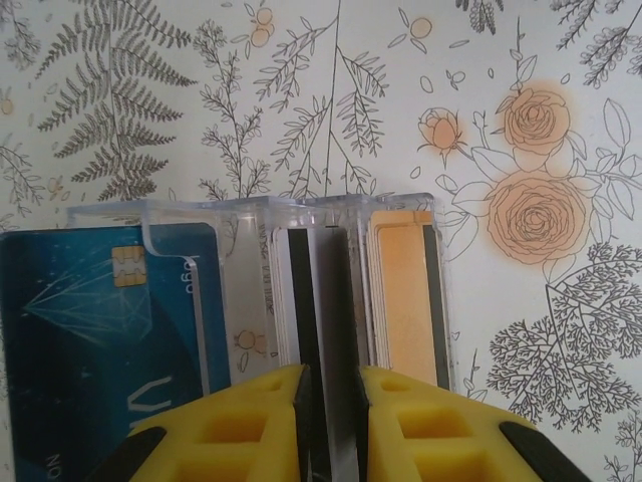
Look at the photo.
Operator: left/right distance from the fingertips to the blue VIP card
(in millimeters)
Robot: It's 60 millimetres left.
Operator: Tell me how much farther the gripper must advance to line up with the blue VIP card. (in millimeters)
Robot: Estimated 12 millimetres.
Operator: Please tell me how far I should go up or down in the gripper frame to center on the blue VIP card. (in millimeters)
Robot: I'd say 9 millimetres up.
